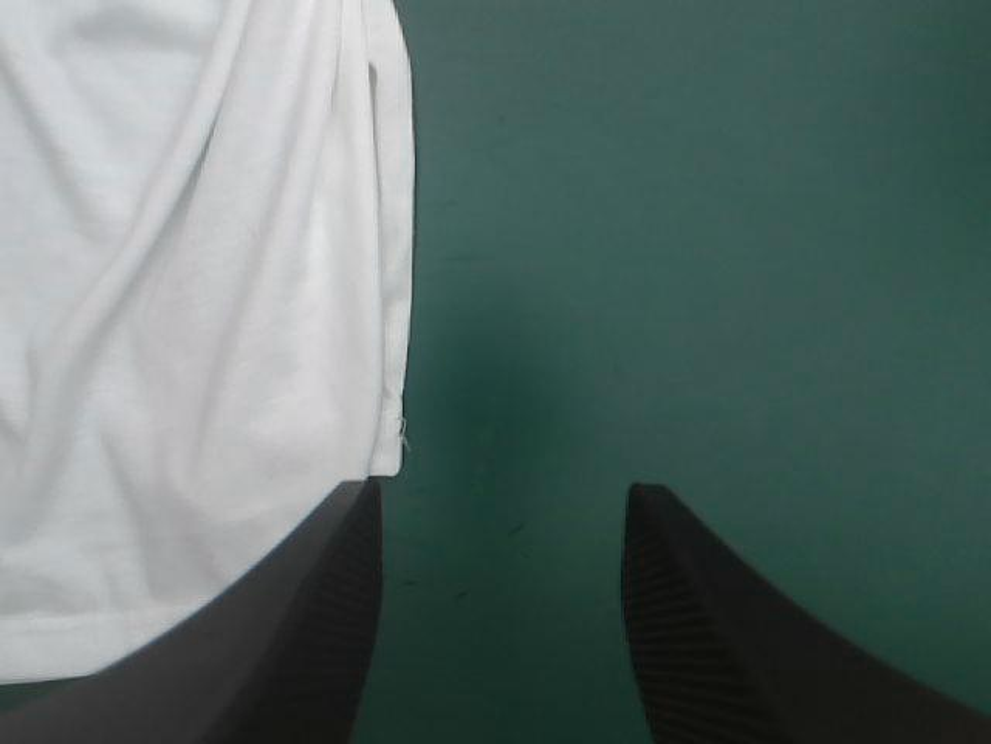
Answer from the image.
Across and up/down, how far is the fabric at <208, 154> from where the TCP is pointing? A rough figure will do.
Approximately 11 cm to the left and 4 cm up.

